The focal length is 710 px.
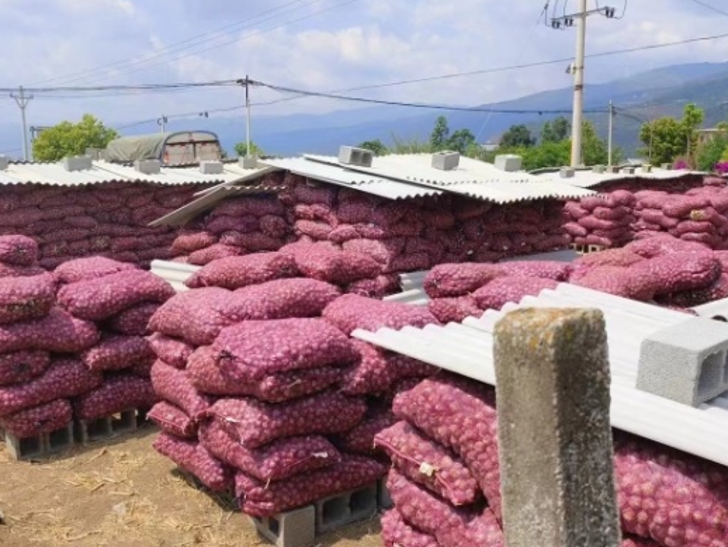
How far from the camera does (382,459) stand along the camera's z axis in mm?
5165

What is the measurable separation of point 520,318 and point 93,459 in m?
5.82

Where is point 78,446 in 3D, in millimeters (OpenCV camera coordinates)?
(-2655, 1603, 6401)

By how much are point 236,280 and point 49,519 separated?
2.54 metres

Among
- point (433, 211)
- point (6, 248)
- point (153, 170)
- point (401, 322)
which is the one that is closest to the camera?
point (401, 322)

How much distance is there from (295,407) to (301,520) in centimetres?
80

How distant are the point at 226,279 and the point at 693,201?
39.7ft

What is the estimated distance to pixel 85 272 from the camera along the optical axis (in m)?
6.71

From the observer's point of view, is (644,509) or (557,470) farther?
(644,509)

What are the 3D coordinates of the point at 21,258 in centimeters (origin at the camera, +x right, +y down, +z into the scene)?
(-396, -18, 800)

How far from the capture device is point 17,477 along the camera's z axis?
5.77 metres

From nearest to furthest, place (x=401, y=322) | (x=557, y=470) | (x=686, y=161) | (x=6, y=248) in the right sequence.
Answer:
(x=557, y=470), (x=401, y=322), (x=6, y=248), (x=686, y=161)

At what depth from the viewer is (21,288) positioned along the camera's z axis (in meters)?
6.01

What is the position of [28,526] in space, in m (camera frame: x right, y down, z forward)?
(-2.43, 1.83, 4.96)

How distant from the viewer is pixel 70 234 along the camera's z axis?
12541 millimetres

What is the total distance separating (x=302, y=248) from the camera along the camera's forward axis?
7.86 meters

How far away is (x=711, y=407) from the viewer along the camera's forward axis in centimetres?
296

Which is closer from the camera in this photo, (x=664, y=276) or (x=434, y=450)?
(x=434, y=450)

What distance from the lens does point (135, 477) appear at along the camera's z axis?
19.1 ft

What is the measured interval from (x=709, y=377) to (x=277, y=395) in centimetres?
252

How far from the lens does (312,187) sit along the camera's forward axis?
10427 millimetres

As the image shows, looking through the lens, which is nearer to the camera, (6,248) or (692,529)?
(692,529)

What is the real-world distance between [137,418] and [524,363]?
6.34 meters
